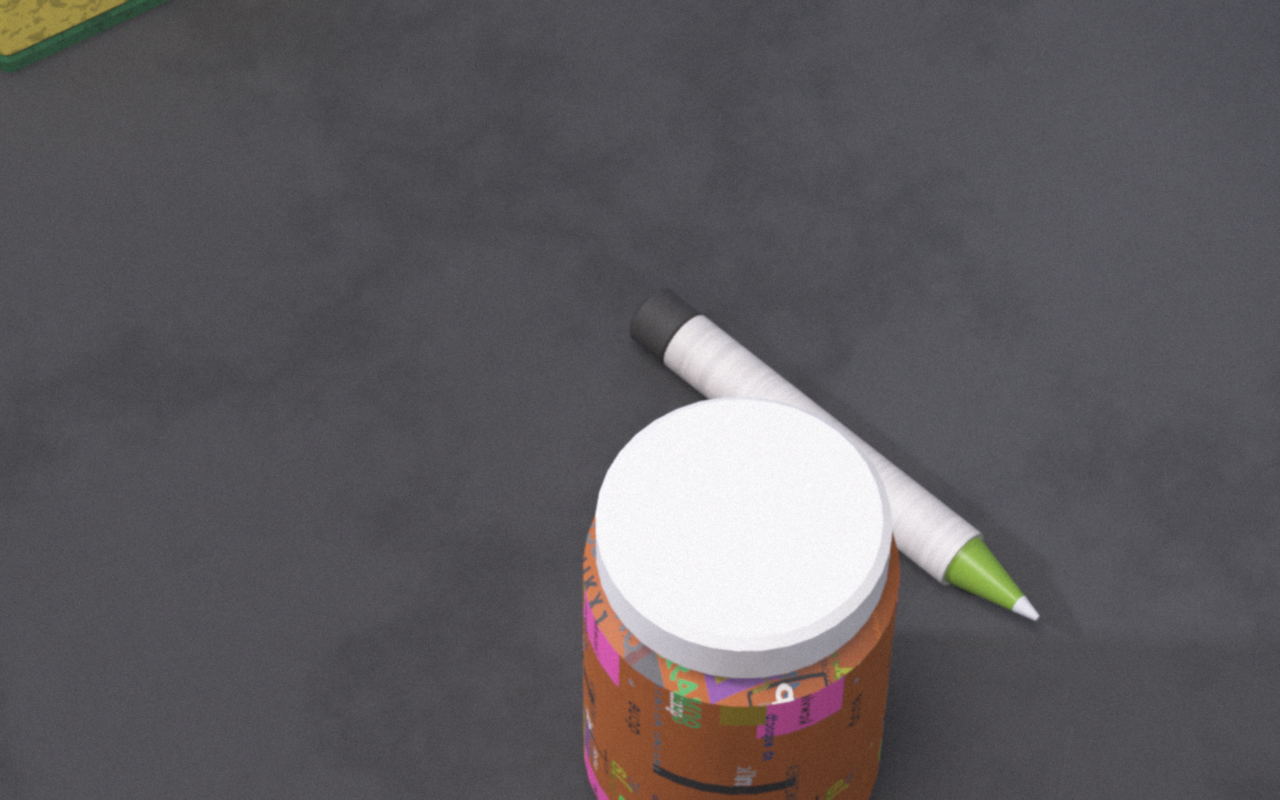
The z-distance from the camera to the marker at pixel (910, 502) is 40.5 in.
From the viewpoint of this photo, the jar at pixel (738, 610) is 36.0 in away.
Looking through the camera, pixel (836, 723) is about 37.2 in away.
Of pixel (755, 570) and pixel (825, 375), the one nearer the lens is pixel (755, 570).
Measured in 3D, the distance from the jar at pixel (738, 610) to the marker at pixel (910, 502) is 4.9 in.
The Euclidean distance from pixel (304, 535) to pixel (58, 606) measures 2.2 in.
